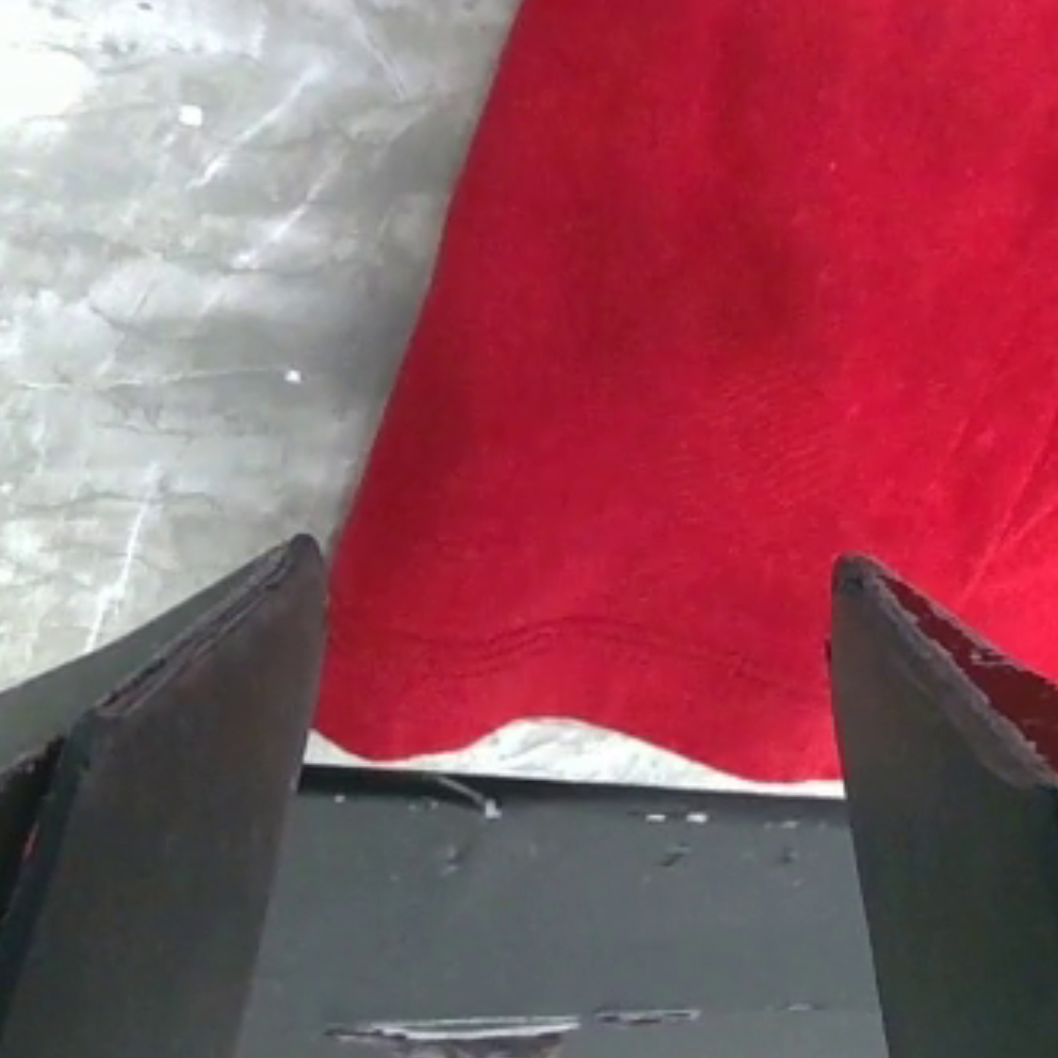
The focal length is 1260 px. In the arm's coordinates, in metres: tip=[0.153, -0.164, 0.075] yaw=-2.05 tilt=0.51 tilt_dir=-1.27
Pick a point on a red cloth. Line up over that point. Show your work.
Red cloth: at (1056, 68)
Spot straight below the gripper: (440, 352)
Gap right in the image ~ 0.108 m
Gap up in the image ~ 0.037 m
Image right, in the arm's axes = (cos(yaw), sin(yaw)) = (cos(-2.05), sin(-2.05)) = (-0.461, -0.887)
Image up, in the arm's axes = (-sin(yaw), cos(yaw)) = (0.887, -0.461)
Move = gap right * image right + gap up * image up = 0.108 * (-0.461, -0.887) + 0.037 * (0.887, -0.461) = (-0.017, -0.113) m
Goal = tip + move = (0.153, -0.164) + (-0.017, -0.113) = (0.136, -0.277) m
Distance to move = sqrt((-0.017)**2 + (-0.113)**2) = 0.114 m
Lined up to begin with (within 0.02 m)? 0.114 >= 0.02, so no
